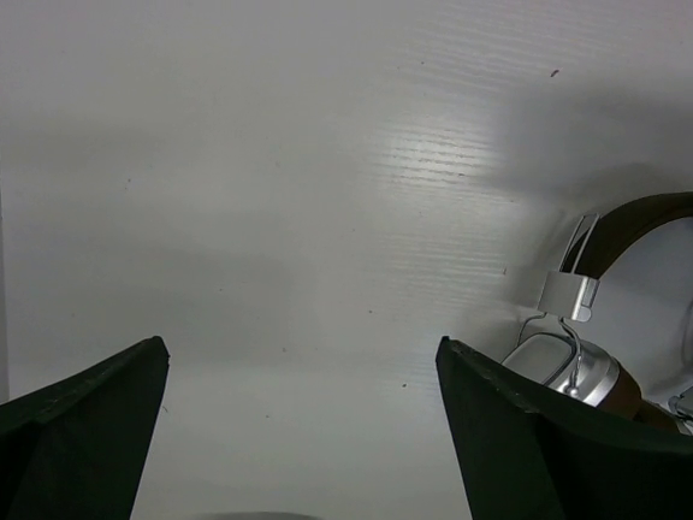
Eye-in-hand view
[request] From the camera's view, to which side is the gripper displaced from the brown headband @ <621, 228>, right or left?
[reply] Left
[request] If you slide a card upward over the picture from the bottom, which of the headphones @ <562, 361> or the brown headband @ <621, 228> disappears later?
[reply] The brown headband
